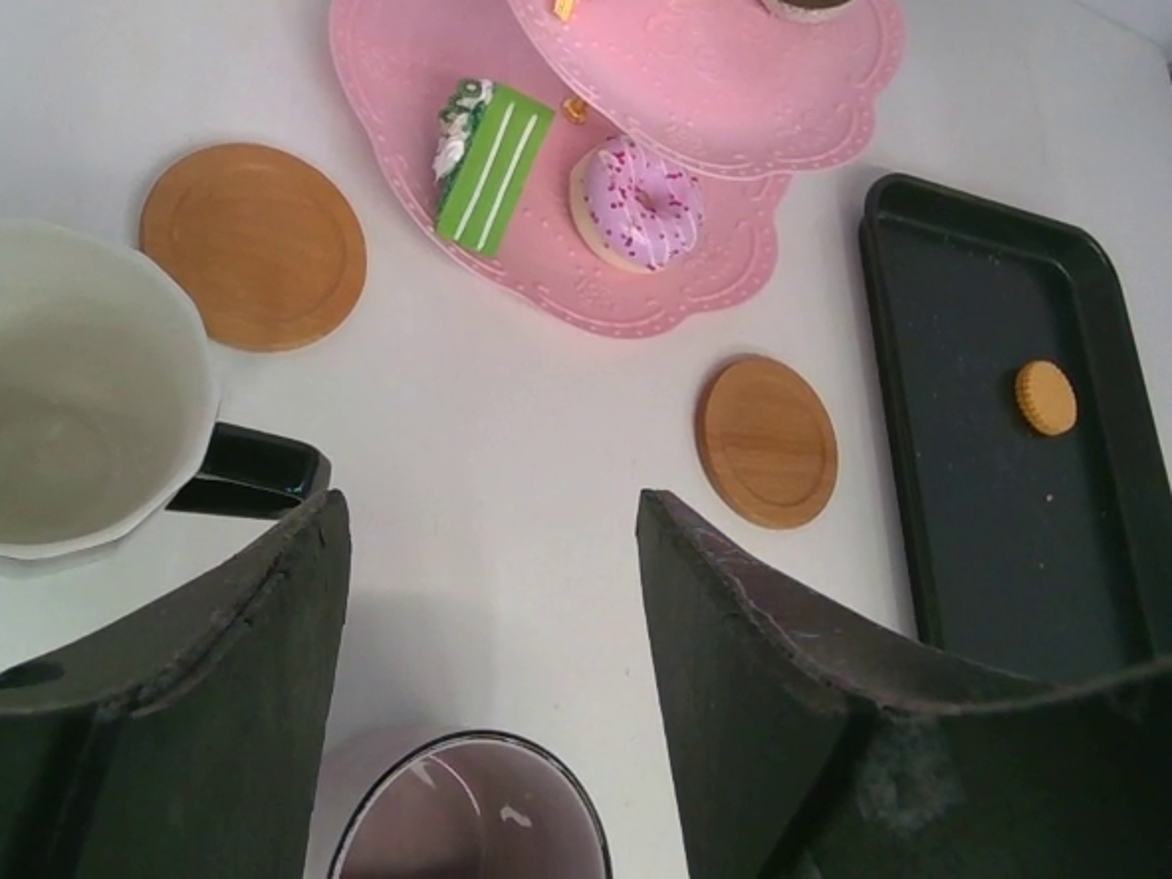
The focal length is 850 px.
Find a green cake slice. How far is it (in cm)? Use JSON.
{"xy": [512, 124], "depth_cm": 36.5}
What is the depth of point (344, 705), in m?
0.32
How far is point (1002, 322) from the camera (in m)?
0.56
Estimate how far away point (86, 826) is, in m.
0.06
